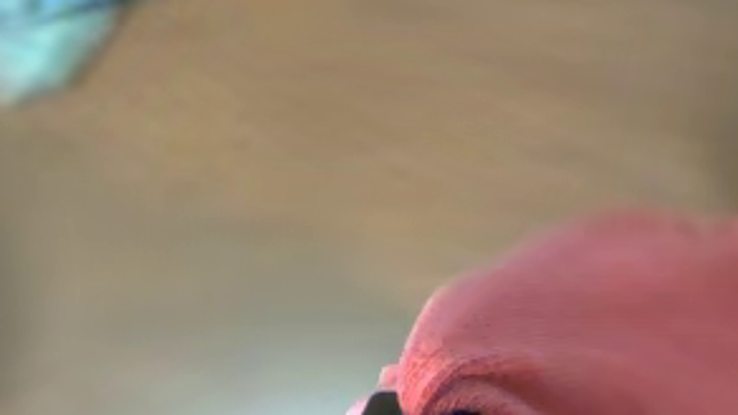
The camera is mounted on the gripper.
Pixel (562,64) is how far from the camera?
41.4 centimeters
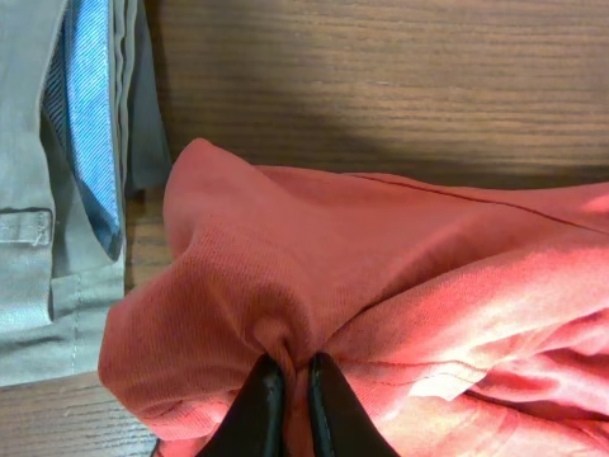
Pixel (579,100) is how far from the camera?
24.6 centimeters
